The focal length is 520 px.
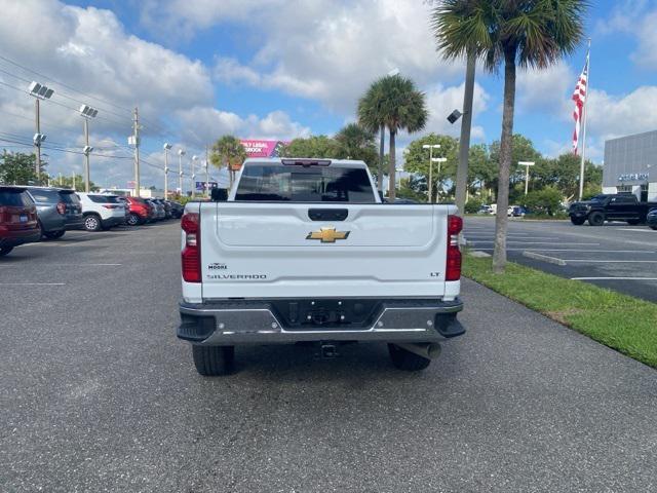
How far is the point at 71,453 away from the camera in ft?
10.9

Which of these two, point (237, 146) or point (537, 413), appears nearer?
point (537, 413)

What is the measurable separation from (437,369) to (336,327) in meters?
1.69

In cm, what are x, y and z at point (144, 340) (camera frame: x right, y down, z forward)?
(-210, 107, 592)

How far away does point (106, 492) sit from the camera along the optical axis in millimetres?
2908

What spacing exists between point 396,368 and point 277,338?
5.69 ft

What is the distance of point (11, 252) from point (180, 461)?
45.4 feet

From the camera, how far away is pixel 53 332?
625cm

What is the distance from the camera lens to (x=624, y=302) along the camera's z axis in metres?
7.84

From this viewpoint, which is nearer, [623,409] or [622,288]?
[623,409]

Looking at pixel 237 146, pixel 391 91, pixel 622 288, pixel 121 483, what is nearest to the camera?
pixel 121 483

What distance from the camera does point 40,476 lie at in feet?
10.0

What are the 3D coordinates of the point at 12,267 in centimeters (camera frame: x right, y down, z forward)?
(-702, 47, 1157)

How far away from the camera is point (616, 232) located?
2483 cm

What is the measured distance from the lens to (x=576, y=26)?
9734 mm

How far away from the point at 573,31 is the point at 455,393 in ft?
27.0

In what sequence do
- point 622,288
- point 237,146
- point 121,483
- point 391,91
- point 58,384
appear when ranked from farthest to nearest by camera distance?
point 237,146 > point 391,91 > point 622,288 > point 58,384 > point 121,483

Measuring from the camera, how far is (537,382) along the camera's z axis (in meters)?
4.74

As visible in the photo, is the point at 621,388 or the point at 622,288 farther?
the point at 622,288

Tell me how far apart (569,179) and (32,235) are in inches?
2949

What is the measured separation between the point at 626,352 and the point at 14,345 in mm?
6627

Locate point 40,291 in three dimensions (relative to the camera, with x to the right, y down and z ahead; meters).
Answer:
(-4.88, 0.76, 8.82)

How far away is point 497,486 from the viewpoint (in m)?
3.02
